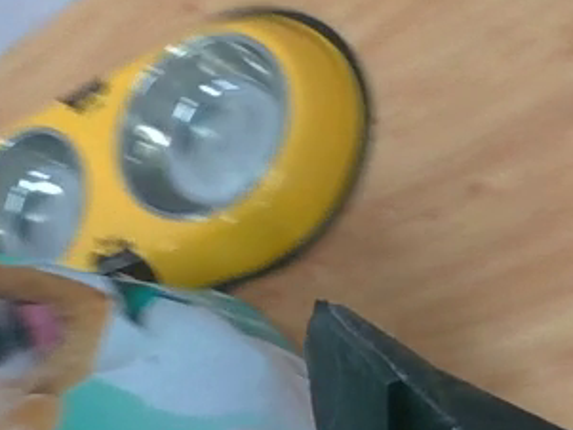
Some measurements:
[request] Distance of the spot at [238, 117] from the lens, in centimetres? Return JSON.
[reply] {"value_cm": 60.0}
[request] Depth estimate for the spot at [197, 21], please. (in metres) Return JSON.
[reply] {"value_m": 0.651}
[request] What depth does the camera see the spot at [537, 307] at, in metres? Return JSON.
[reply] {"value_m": 0.485}
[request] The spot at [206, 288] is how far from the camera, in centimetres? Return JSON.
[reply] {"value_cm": 56.9}
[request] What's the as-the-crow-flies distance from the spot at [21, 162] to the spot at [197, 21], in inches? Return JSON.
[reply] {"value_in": 7.3}
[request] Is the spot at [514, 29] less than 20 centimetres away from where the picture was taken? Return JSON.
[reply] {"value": false}
